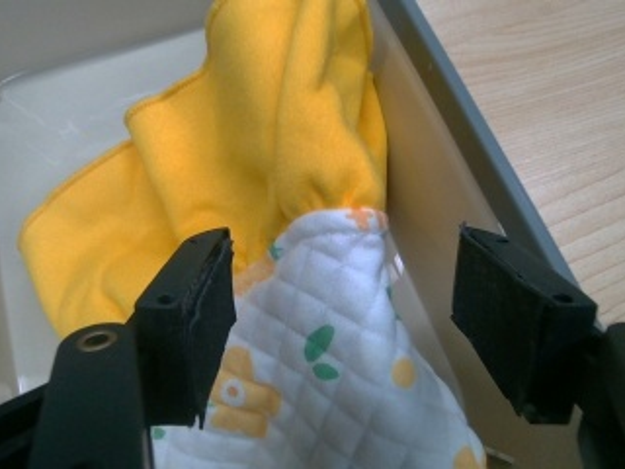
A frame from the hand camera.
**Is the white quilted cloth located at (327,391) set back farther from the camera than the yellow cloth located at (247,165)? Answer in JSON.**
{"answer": false}

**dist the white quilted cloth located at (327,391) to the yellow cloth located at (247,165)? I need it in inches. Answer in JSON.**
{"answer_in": 2.8}

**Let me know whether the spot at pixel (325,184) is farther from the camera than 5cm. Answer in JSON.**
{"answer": true}

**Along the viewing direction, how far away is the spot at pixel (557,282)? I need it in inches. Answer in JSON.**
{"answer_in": 2.9}

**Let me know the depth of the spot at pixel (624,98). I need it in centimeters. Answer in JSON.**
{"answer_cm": 23.5}

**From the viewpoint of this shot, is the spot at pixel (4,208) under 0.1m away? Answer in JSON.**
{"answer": false}

